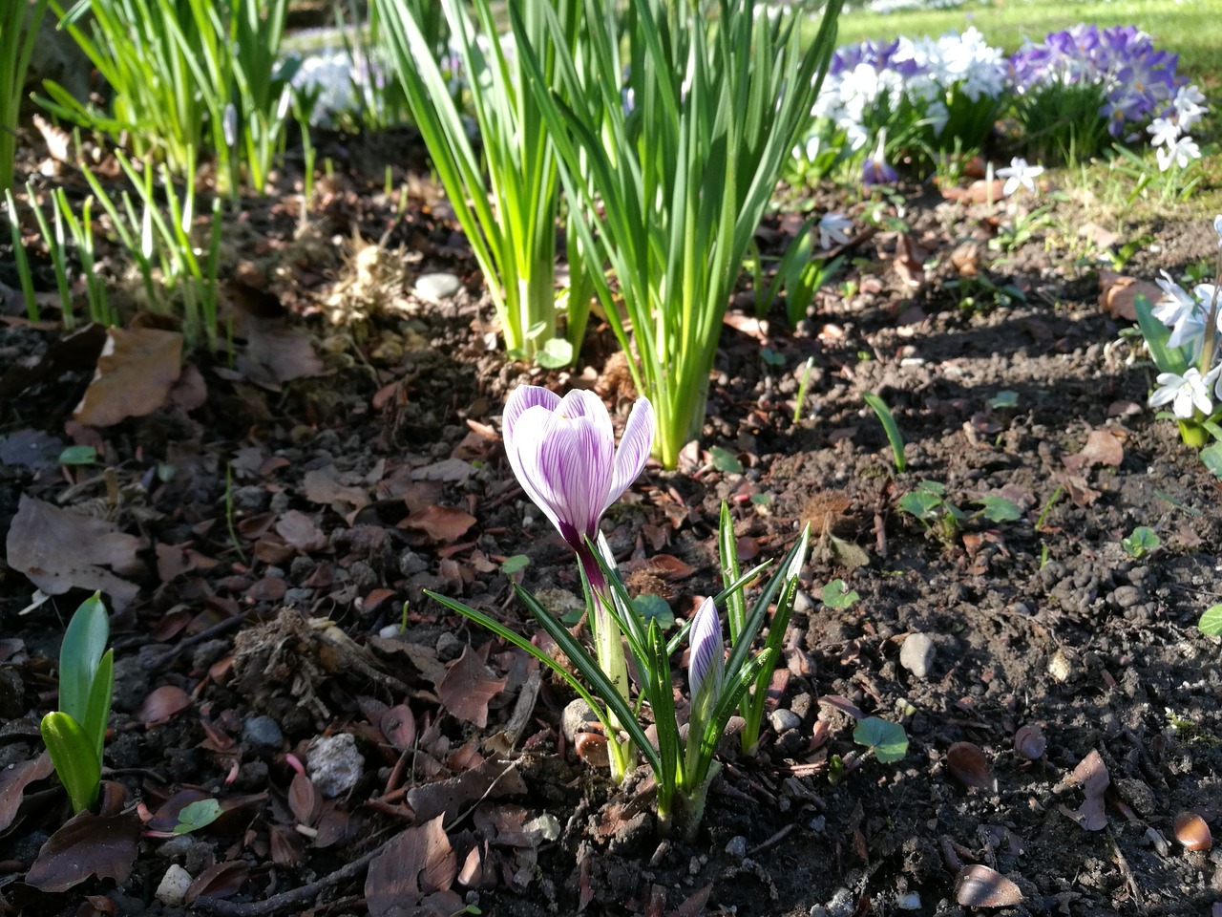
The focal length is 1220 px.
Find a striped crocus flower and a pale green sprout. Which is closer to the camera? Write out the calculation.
Striped crocus flower: pixel (573, 455), depth ≈ 36.5 cm
Pale green sprout: pixel (83, 703), depth ≈ 41.7 cm
Compare the depths: 36.5 < 41.7
Closer to the camera: striped crocus flower
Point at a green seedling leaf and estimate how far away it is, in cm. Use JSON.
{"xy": [82, 658], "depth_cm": 42.0}
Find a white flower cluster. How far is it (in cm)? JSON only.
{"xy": [907, 82], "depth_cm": 97.2}
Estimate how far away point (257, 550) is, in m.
0.550
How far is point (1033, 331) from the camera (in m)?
0.702
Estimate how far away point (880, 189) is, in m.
0.938
